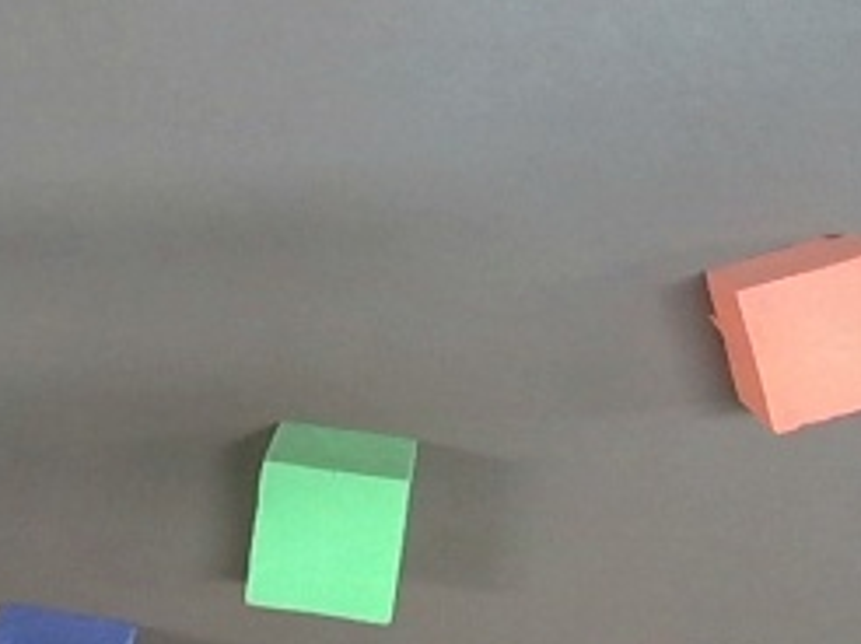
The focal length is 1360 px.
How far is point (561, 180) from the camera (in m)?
0.57
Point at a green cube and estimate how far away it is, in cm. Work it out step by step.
Pixel: (334, 484)
Endpoints: (318, 615), (342, 431)
Size in pixels = sqrt((342 - 318)^2 + (615 - 431)^2) = 186 px
Physical size: about 7.4 cm
Depth = focal length * physical size / size in pixels = 1360 * 7.4 / 186 = 54.1 cm
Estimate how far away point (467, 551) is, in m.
0.59
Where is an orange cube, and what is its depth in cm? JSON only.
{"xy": [817, 334], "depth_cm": 51.6}
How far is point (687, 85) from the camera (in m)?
0.57
